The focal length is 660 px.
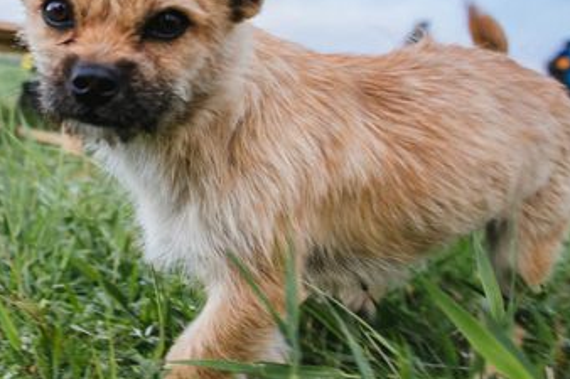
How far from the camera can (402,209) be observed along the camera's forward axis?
2.28 meters

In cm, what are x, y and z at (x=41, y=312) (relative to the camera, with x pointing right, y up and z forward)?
(-74, -37, 195)

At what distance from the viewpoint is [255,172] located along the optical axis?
6.43 feet

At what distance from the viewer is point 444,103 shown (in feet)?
8.05

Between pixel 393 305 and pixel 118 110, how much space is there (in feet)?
4.34

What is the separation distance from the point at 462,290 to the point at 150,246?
4.44 ft

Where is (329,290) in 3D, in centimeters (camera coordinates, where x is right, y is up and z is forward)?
(15, -36, 234)

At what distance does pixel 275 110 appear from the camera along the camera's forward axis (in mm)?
2051

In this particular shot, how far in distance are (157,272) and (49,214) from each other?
0.60m

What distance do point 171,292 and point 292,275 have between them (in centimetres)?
96

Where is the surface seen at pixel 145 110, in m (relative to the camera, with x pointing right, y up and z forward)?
(-0.39, 0.22, 1.82)

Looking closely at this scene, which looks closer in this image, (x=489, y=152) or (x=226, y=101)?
(x=226, y=101)

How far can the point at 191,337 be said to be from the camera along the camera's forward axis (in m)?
1.86

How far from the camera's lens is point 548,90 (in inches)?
114

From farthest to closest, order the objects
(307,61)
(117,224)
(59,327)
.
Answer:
1. (117,224)
2. (307,61)
3. (59,327)

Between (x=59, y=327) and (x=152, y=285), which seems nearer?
(x=59, y=327)

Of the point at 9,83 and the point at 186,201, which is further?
the point at 9,83

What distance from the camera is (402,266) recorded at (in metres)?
2.40

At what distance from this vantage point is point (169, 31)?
1914 mm

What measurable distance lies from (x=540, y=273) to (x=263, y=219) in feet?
4.69

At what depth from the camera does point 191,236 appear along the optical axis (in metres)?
1.98

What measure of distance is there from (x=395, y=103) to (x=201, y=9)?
819mm

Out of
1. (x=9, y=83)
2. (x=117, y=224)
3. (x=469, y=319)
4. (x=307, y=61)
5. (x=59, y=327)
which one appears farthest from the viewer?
(x=9, y=83)
